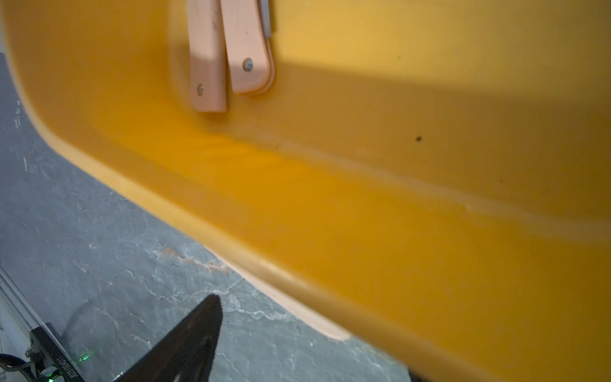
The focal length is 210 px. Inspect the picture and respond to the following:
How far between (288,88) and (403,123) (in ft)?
0.172

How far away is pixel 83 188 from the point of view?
207mm

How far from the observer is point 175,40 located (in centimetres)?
11.9

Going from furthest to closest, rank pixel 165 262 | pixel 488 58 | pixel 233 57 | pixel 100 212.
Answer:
pixel 100 212
pixel 165 262
pixel 233 57
pixel 488 58

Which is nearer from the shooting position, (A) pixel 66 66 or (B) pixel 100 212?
(A) pixel 66 66

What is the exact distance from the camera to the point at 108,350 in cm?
23.0

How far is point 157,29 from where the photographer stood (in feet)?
0.378

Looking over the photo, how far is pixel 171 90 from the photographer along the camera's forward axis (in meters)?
0.120

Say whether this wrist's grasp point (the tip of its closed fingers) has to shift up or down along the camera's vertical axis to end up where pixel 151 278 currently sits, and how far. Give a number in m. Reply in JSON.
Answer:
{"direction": "down", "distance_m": 0.020}

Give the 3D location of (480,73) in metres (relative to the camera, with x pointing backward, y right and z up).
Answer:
(-0.072, 0.059, 0.036)

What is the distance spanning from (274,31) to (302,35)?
15 millimetres

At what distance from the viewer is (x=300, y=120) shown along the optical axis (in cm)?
9.9

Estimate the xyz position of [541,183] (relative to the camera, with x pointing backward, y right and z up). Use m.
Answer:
(-0.069, 0.077, 0.001)

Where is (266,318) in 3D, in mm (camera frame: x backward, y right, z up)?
(-130, -23, -74)

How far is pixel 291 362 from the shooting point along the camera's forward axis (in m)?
0.126

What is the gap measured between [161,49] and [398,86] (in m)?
0.125

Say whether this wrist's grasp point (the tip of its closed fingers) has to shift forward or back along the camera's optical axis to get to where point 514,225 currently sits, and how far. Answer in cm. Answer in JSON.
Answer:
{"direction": "back", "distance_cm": 2.2}

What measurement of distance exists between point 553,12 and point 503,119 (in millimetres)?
29

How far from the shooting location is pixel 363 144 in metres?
0.089

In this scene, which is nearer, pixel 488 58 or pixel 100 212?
pixel 488 58

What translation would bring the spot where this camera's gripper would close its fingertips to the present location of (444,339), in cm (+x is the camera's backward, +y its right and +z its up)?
(5.3, 2.7, 2.3)

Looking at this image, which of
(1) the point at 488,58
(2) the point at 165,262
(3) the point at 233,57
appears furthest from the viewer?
(2) the point at 165,262

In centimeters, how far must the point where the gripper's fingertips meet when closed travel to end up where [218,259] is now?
7.4

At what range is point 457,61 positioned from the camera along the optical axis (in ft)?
0.243

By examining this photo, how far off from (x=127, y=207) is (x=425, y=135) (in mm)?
220

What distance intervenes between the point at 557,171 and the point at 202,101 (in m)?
0.146

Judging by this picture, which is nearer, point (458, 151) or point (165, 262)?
point (458, 151)
